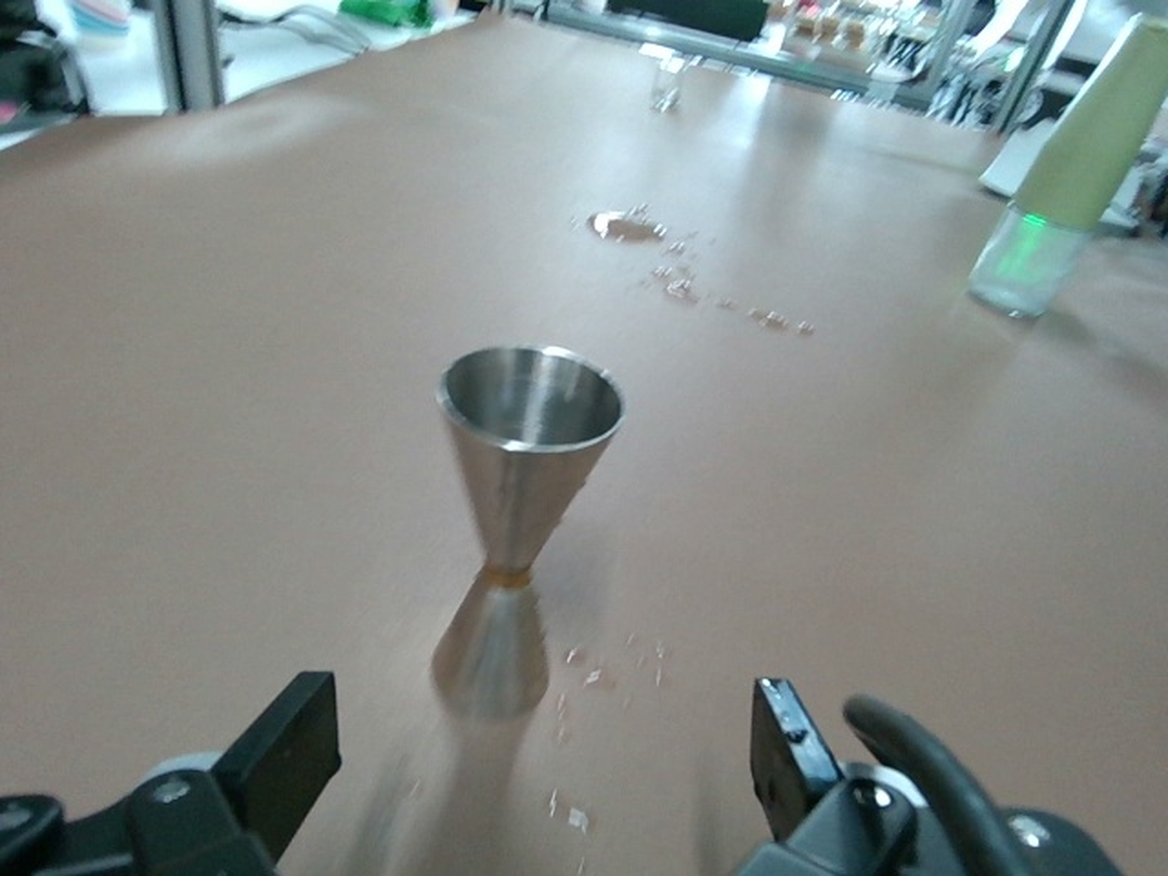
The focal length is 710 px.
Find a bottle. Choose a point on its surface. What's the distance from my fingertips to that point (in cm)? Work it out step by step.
Where the fingertips would meet: pixel (544, 713), depth ≈ 16.4 cm
Bottle: pixel (1077, 174), depth ≈ 57.9 cm
Ahead = object depth - fingertip depth = 57.9 - 16.4 = 41.5 cm
Right of the fingertips ≈ 41.4 cm
Down from the fingertips ≈ -28.7 cm
Distance = sqrt(ahead^2 + right^2 + down^2) = sqrt(41.5^2 + 41.4^2 + (-28.7)^2) = 65.3 cm
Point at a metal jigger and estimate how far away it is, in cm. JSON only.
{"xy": [533, 415], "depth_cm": 20.1}
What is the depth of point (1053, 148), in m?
0.590
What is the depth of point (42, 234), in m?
0.434
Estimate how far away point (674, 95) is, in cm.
117.1
